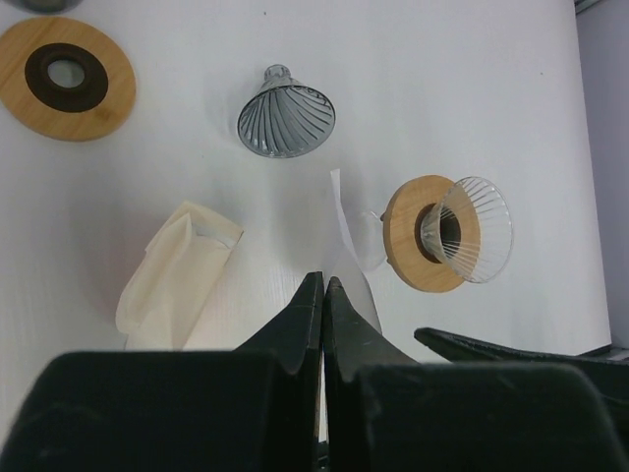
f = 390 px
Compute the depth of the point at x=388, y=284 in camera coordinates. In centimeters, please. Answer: 53.1 cm.
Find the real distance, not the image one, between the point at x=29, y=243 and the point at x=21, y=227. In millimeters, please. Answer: 16 mm.
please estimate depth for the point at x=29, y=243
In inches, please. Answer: 14.1 in.
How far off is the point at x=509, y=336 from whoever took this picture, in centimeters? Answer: 63.0 cm.
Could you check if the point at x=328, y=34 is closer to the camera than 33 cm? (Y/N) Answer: N.
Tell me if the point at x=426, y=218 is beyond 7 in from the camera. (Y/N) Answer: Y.
